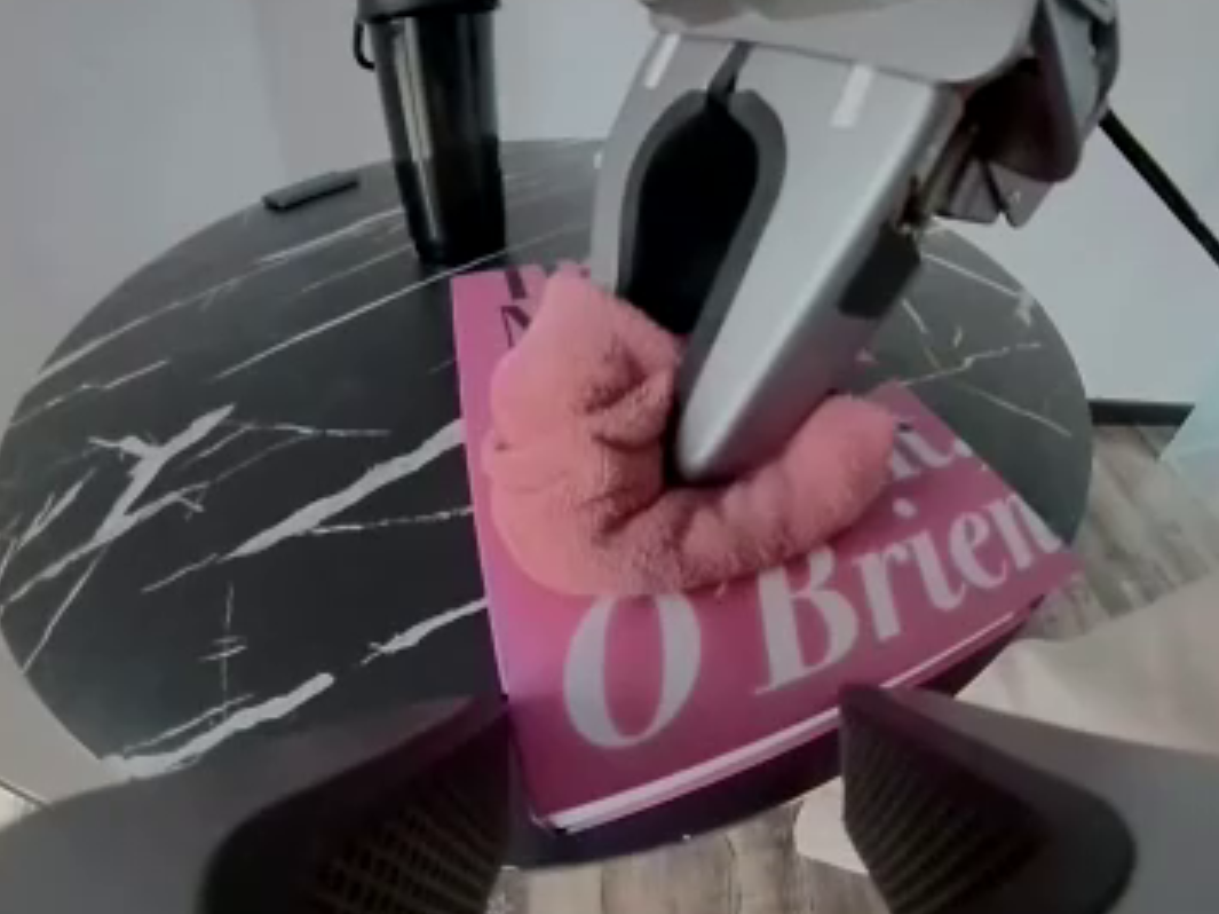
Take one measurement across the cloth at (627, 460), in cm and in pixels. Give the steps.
Physical size ≈ 9.5 cm
Endpoints: (488, 399), (821, 546)
Size in pixels = √((821 − 488)² + (546 − 399)²) = 364 px
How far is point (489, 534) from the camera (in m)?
0.132
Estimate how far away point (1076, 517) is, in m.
0.184
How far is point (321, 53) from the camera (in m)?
0.677
